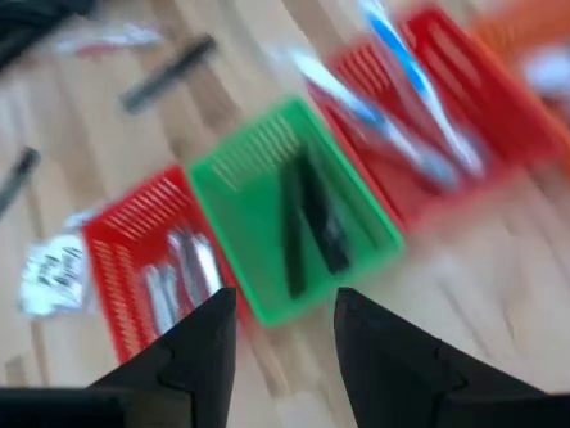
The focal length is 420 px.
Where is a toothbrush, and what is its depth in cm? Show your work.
Position in the image: (430, 162)
Endpoints: (293, 57), (459, 185)
Size in the image = √((459 − 293)² + (185 − 57)²) = 210 px
Physical size ≈ 16.1 cm
Distance = focal length × physical size / size in the image = 420 × 16.1 / 210 = 32.2 cm
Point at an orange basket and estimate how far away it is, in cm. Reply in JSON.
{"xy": [530, 25], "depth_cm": 31.4}
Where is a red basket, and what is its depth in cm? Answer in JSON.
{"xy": [493, 109], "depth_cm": 29.8}
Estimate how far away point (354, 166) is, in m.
0.306
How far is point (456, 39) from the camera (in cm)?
30.2
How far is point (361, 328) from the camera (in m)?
0.083
